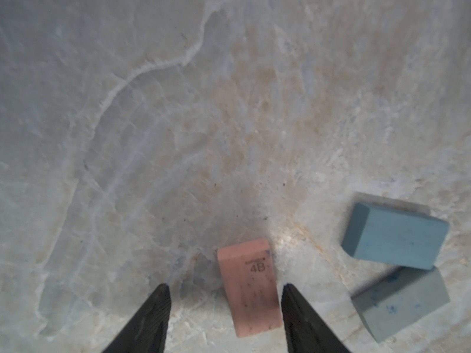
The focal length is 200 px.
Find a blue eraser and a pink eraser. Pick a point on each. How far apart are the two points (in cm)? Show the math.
Blue eraser: at (389, 236), depth ≈ 9.3 cm
Pink eraser: at (245, 260), depth ≈ 9.1 cm
Difference in the image plane ≈ 6.8 cm
Depth difference = 9.3 − 9.1 = 0.2 cm
Distance = √(difference in the image plane² + depth difference²) = √(6.8² + 0.2²) = 6.8 cm
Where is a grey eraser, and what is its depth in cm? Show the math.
Pixel: (394, 303)
Opposite edges: (363, 322), (441, 276)
Size in pixels = √((441 − 363)² + (322 − 276)²) = 91 px
Real size ≈ 4.5 cm
Depth = focal length × real size / size in pixels = 200 × 4.5 / 91 = 9.9 cm
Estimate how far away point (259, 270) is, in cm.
9.2
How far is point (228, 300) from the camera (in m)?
0.096
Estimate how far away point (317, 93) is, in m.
0.085
